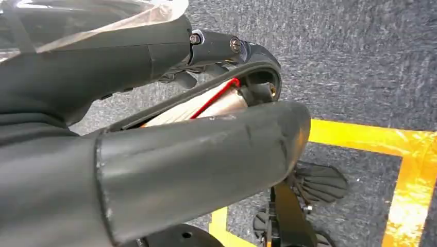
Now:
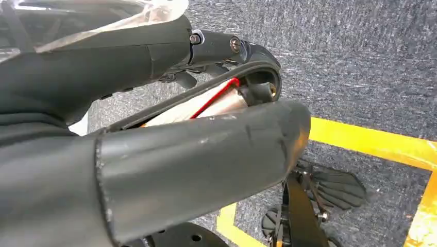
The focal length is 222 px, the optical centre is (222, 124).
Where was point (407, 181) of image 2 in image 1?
[382, 169]
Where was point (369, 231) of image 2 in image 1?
[354, 220]
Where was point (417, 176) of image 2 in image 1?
[390, 163]
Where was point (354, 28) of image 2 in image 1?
[321, 31]
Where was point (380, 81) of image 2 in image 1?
[349, 78]
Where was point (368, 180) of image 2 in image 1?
[348, 171]
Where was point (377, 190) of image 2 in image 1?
[358, 180]
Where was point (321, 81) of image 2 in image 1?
[296, 81]
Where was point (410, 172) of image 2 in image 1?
[384, 160]
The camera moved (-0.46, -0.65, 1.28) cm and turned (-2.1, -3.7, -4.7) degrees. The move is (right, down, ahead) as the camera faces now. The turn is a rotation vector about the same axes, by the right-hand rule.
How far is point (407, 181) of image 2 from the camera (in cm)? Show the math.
Same point in image 1: (382, 169)
Lens distortion: small
Corrected for the turn = (382, 169) rotated by (2.1, 3.7, 4.7) degrees = (399, 177)
Shift in x = 399 − 407 = -8 px, too small to triangulate
Depth ≈ 41.8 cm
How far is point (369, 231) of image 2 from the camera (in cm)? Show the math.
Same point in image 1: (354, 220)
Lens distortion: small
Corrected for the turn = (354, 220) rotated by (2.1, 3.7, 4.7) degrees = (363, 225)
Shift in x = 363 − 369 = -6 px, too small to triangulate
Depth ≈ 46.4 cm
